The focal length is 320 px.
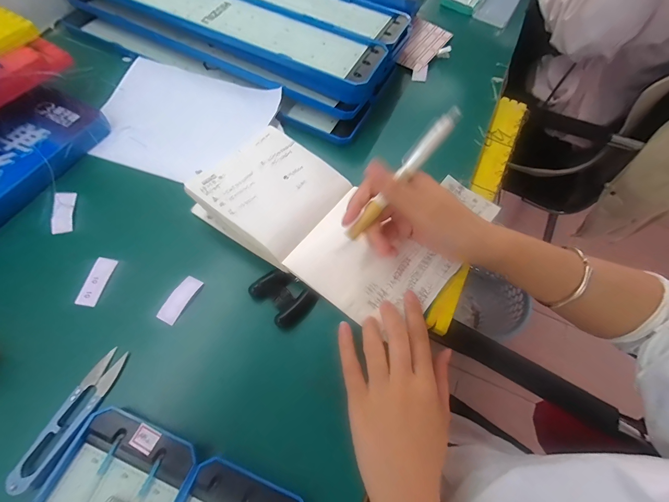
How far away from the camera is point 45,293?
299 millimetres

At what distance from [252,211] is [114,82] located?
12.43 inches

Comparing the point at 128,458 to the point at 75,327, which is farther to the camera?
the point at 75,327

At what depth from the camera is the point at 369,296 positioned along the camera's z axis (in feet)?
0.969

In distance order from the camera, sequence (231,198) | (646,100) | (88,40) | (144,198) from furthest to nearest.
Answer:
(646,100) > (88,40) > (144,198) > (231,198)

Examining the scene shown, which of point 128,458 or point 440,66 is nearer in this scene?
point 128,458

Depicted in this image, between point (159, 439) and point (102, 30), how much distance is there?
0.533 m

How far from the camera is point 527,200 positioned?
0.896 m

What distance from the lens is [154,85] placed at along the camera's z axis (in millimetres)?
407

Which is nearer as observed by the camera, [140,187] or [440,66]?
[140,187]

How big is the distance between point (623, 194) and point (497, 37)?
47.5 cm

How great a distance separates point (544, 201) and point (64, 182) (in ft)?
3.337

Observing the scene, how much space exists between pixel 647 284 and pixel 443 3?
527 mm

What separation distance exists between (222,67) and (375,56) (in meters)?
0.199

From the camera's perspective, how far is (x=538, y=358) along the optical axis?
32.89 inches

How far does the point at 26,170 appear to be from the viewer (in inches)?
12.63

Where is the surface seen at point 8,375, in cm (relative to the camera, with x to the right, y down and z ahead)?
(-27.7, 10.6, 27.1)

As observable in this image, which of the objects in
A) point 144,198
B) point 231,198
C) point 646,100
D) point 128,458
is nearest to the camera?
point 128,458

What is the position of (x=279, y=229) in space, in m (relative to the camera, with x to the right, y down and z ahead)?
(-0.051, -0.020, 0.297)

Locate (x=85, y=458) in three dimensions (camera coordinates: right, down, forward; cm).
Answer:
(-17.9, 15.0, 23.1)

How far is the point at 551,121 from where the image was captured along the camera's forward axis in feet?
2.240

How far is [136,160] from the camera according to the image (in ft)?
1.184

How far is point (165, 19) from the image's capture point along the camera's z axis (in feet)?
1.324
